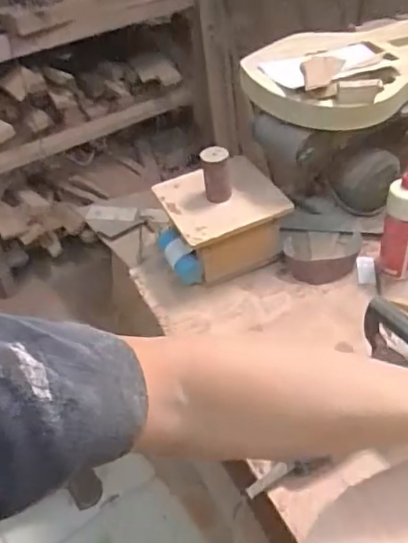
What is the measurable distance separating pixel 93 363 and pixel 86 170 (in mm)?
1695

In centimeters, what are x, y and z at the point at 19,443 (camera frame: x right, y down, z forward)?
(-8.6, 8.0, 26.8)

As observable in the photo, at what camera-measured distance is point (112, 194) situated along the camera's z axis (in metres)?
1.951

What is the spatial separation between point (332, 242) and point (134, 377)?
84.0 centimetres

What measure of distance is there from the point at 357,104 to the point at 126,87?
1168 millimetres

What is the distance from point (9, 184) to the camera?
176.0 centimetres

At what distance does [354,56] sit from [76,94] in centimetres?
104.2

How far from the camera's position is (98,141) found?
6.263ft

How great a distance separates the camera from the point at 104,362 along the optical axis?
30.7 centimetres

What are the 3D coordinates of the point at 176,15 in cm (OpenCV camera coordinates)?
(-8.3, -79.1, 171.4)

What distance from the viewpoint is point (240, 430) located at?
350 millimetres

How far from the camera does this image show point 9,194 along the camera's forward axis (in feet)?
5.825

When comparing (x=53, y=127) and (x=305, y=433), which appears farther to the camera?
(x=53, y=127)

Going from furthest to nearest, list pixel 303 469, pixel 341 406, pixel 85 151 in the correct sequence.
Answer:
pixel 85 151, pixel 303 469, pixel 341 406

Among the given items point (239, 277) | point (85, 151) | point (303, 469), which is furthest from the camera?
point (85, 151)

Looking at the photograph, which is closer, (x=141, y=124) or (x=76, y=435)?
(x=76, y=435)

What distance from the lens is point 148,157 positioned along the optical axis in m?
2.051

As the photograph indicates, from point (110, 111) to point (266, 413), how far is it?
172.4cm

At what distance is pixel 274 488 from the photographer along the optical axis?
74.0 centimetres

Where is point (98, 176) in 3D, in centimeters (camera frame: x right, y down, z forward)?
(-36.2, -33.0, 194.9)

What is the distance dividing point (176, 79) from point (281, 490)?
4.867ft

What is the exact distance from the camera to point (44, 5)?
150.7 cm

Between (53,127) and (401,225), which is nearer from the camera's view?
(401,225)
